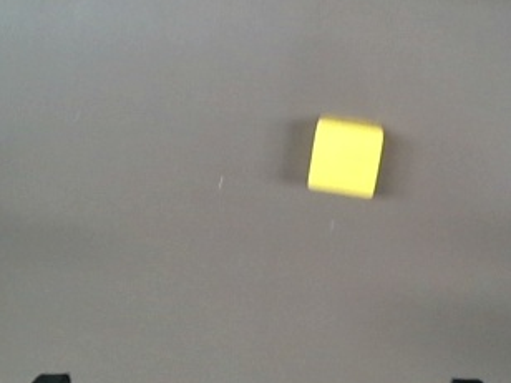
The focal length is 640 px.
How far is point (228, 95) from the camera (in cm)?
52.2
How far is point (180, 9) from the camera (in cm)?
51.3
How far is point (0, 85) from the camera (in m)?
0.532
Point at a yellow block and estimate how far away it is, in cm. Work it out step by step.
Position in the image: (347, 146)
Endpoints: (340, 193), (351, 119)
Size in pixels = sqrt((351 - 340)^2 + (193 - 119)^2) = 75 px
Physical size: about 5.6 cm
Distance = focal length * physical size / size in pixels = 640 * 5.6 / 75 = 47.8 cm
